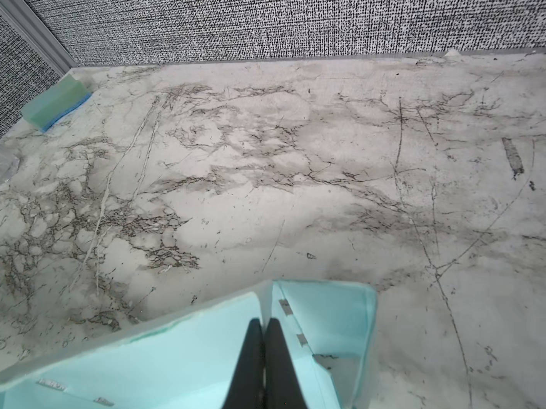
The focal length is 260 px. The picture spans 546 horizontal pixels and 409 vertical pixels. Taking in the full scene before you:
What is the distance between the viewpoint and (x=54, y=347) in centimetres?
25.8

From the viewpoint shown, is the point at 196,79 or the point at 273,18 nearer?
the point at 273,18

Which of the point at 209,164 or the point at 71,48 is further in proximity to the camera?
the point at 71,48

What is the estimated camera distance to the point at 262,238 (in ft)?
0.86

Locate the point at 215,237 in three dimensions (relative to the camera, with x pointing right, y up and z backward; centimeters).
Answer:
(-6.1, -3.2, -27.5)

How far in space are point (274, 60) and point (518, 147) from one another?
0.33 metres

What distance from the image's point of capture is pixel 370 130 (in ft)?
0.96

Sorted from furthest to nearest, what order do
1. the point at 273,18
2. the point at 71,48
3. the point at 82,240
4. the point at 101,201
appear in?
the point at 71,48 → the point at 273,18 → the point at 101,201 → the point at 82,240

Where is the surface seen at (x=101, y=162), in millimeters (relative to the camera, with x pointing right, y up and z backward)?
(-261, 61, -382)

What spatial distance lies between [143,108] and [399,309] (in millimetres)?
447

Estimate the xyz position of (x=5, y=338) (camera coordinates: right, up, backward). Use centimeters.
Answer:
(-28.3, -13.3, -27.5)

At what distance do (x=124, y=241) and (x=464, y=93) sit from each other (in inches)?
16.46

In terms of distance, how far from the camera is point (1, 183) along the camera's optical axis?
16.34 inches

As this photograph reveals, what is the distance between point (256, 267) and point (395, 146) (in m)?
0.19

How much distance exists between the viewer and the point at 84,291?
0.28 metres

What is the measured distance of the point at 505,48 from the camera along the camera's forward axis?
1.066 ft

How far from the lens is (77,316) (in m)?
0.27

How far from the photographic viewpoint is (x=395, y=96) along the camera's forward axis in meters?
0.31

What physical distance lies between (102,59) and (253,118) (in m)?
0.49

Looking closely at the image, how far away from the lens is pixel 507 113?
0.866ft

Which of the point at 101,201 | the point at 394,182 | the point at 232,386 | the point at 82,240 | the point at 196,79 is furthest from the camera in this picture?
the point at 196,79

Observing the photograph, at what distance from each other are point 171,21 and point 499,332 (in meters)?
0.59

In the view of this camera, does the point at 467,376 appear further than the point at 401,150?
No
